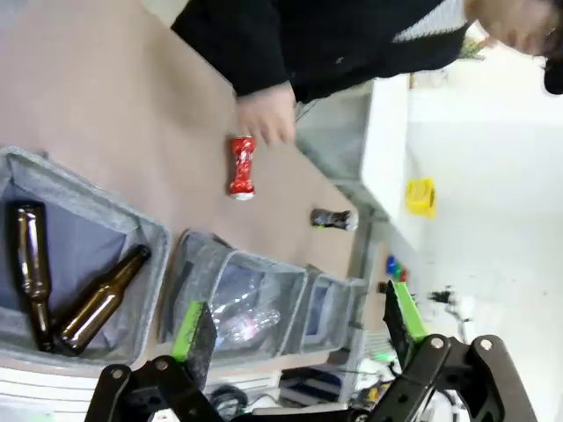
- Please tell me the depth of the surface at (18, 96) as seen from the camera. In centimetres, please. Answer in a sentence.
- The depth of the surface at (18, 96) is 29 centimetres.
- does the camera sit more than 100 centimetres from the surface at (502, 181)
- yes
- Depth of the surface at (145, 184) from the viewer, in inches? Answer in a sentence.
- From the lens, the surface at (145, 184) is about 19 inches away.
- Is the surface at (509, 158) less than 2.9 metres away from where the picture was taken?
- yes
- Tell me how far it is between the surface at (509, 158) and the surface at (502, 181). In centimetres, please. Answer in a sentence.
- Measured point to point, the surface at (509, 158) and the surface at (502, 181) are 37 centimetres apart.
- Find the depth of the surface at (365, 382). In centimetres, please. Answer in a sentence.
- The depth of the surface at (365, 382) is 187 centimetres.
